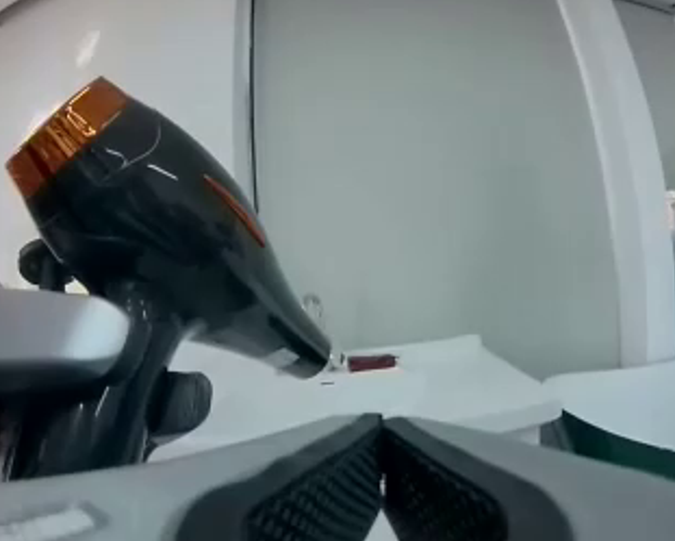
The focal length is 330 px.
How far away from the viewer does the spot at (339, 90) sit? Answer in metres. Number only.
1.29
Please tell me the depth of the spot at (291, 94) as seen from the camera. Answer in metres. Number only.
1.30
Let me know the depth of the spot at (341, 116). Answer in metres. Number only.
1.29
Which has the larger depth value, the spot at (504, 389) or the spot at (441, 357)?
spot at (441, 357)
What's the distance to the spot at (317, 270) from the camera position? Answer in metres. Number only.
1.29
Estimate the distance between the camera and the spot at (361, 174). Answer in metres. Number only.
1.29
